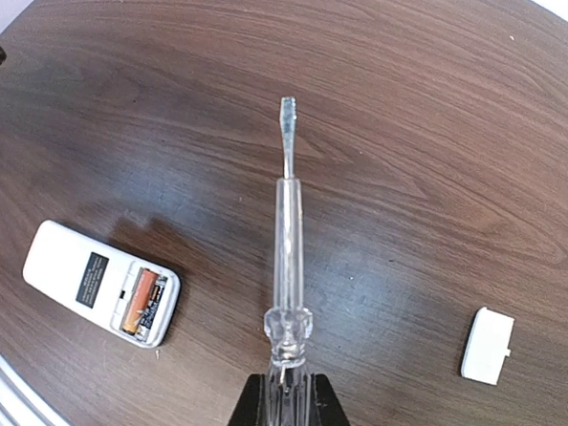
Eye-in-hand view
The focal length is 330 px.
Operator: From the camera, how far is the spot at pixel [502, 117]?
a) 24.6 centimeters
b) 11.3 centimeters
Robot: a
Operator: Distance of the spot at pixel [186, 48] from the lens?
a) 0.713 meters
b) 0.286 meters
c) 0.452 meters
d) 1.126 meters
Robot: b
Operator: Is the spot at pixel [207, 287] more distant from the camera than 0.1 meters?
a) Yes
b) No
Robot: a
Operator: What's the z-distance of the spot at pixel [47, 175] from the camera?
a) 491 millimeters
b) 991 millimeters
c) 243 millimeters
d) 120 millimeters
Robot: c
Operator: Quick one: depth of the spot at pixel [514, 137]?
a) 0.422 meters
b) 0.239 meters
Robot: b
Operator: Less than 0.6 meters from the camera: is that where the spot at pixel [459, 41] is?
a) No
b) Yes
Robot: b
